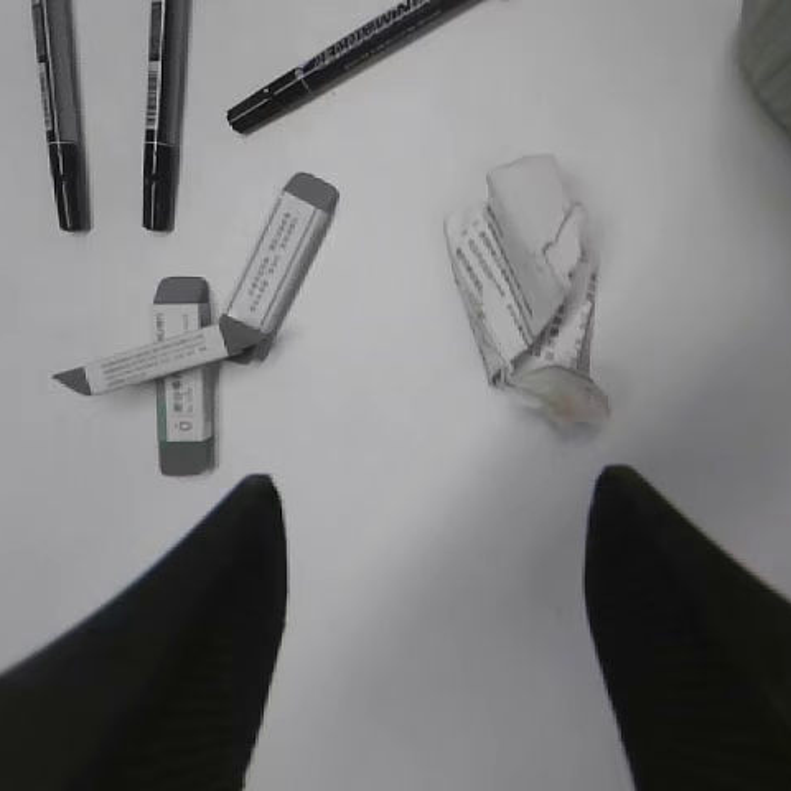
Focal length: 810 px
Q: After turning the picture upside down, would the slim black pen at (x=65, y=127) end up nearer the bottom edge than the eraser at (x=182, y=312)?
[A] yes
[B] no
A: A
Q: Starting a slow downward pan at the top of the picture, which would a viewer see before the other: the slim black pen at (x=65, y=127) or the eraser at (x=182, y=312)?
[A] the slim black pen
[B] the eraser
A: A
Q: Which vertical edge of the frame is the closest one to the eraser at (x=182, y=312), left or right?
[A] right
[B] left
A: B
